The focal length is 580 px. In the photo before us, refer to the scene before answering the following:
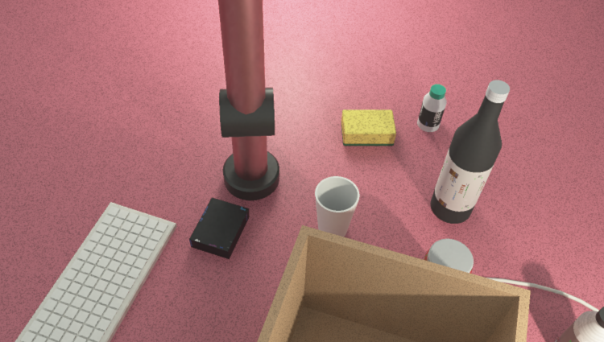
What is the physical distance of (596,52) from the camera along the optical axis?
4.445 ft

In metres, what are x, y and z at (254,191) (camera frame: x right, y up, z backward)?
(-0.085, -0.038, -1.041)

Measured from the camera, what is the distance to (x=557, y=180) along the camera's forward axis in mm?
1115

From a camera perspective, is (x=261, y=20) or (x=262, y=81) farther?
(x=262, y=81)

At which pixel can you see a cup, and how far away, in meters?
[336,199], 1.010 meters

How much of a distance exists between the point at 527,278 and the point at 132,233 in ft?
2.224

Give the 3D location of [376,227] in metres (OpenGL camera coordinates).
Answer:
(0.133, -0.101, -1.037)

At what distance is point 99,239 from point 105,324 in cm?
15.8

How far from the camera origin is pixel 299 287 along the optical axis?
0.830 metres

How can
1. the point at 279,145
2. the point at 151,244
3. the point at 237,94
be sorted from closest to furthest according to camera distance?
the point at 237,94 → the point at 151,244 → the point at 279,145

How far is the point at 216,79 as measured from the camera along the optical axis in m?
1.262

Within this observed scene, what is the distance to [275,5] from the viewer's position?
143.2 centimetres

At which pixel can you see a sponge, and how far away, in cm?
(368, 128), 113.5 cm

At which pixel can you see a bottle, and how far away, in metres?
[587, 337], 0.811 metres

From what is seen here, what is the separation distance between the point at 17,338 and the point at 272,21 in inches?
34.56

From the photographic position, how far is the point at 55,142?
1.137m

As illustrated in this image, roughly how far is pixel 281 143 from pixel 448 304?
49.7cm

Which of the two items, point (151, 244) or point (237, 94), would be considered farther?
point (151, 244)

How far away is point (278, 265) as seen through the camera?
0.984 meters

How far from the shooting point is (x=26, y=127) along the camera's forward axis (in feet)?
3.806
